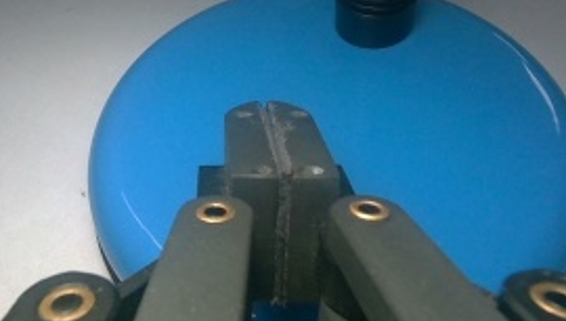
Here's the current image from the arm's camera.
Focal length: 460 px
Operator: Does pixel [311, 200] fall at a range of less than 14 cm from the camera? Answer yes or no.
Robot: Yes.
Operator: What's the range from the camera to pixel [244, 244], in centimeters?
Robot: 6.3 cm.
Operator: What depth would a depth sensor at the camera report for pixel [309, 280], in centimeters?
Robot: 8.1 cm.
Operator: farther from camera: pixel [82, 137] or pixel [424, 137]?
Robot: Pixel [82, 137].
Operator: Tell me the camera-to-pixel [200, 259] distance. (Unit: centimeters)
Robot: 6.0 cm.
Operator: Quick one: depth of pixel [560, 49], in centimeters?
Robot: 17.5 cm.
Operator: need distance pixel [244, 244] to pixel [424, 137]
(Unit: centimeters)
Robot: 7.4 cm.
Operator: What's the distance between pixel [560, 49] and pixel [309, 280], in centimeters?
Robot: 14.8 cm.
